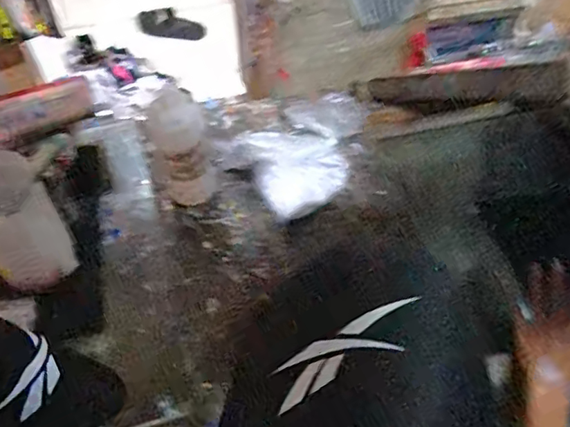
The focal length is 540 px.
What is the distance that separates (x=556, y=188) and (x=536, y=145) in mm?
95

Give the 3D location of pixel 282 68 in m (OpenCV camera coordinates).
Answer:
(-0.005, -0.300, 1.112)

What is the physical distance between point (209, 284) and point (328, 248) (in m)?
0.202

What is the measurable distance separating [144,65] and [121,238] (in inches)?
28.74

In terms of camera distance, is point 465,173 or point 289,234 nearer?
point 289,234

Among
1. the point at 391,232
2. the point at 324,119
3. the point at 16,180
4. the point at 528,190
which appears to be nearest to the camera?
the point at 16,180

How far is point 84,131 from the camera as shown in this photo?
0.997 meters

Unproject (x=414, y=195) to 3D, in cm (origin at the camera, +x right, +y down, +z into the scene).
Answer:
(27.6, -3.8, 115.6)

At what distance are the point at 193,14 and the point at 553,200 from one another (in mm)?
1461

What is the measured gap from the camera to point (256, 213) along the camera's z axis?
92.6 centimetres

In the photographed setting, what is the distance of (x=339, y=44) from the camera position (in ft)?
3.544

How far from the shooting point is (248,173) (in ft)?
3.119

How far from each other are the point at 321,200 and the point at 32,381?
0.554 m

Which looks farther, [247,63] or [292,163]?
[247,63]

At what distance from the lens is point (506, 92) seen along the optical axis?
3.584 feet

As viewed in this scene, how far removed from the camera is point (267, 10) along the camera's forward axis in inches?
38.56

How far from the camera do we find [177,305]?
0.852m

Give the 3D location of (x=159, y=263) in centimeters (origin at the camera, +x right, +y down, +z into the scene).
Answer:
(-20.7, 8.2, 88.8)

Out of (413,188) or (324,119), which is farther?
(413,188)

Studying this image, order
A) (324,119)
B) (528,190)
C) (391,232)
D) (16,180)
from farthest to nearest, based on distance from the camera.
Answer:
(528,190)
(324,119)
(391,232)
(16,180)

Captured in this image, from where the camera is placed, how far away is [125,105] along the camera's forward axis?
4.022 feet

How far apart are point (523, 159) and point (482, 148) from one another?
8.3 centimetres

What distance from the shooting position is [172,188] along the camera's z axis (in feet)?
3.107
